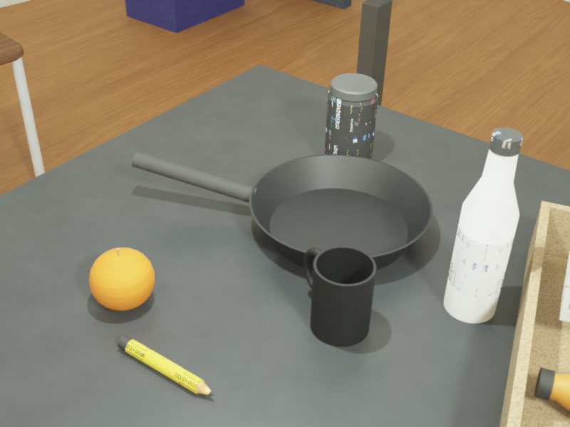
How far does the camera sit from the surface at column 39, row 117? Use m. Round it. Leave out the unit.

2.57

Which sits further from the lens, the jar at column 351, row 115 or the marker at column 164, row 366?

jar

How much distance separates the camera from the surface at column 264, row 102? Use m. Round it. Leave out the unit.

1.29

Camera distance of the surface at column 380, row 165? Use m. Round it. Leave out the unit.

1.04

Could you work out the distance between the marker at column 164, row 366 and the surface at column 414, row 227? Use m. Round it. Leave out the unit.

0.39

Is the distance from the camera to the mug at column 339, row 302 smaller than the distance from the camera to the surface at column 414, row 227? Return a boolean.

True

